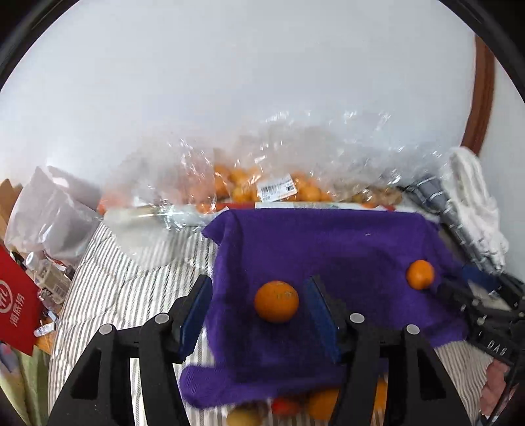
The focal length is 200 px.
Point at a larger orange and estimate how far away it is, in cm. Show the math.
Pixel: (276, 301)
Edge pixels: (269, 322), (283, 281)
Size in pixels = √((283 − 269)² + (322 − 281)²) = 43 px
Physical size ≈ 4.0 cm
Depth = focal length × physical size / size in pixels = 200 × 4.0 / 43 = 18.6 cm
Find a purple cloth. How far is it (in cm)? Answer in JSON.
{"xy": [328, 248], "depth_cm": 25.5}
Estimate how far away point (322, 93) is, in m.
0.293
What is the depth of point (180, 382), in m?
0.110
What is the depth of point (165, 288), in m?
0.208
